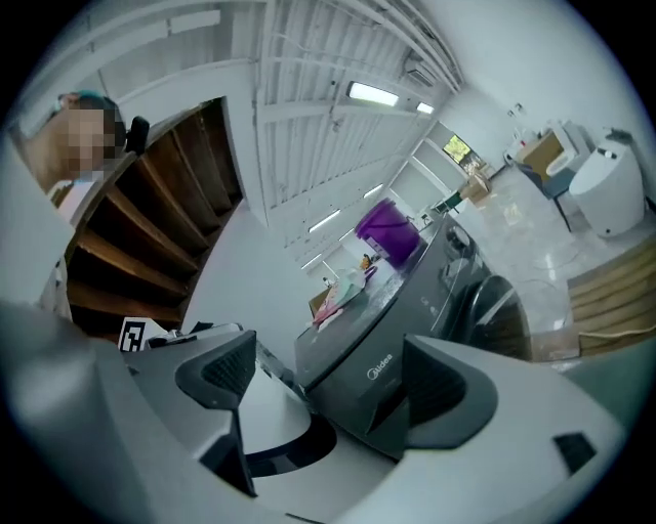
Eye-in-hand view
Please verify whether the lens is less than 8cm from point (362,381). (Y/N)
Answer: N
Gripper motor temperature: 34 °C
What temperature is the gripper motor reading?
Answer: 34 °C
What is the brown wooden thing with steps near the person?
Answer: A staircase
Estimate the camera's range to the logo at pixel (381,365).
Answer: Around 19.2cm.
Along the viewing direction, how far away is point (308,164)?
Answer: It's about 241.8cm away.
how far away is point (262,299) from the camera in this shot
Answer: Roughly 154.0cm from the viewpoint.
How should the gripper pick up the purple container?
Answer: Grip it firmly by the rim or sides and keep it upright in case there's something inside.
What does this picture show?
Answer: A fisheye view past a gripper's jaws shows a bright white room with a dark washing machine, a purple container on top of it, wooden stairs and a person at the left.
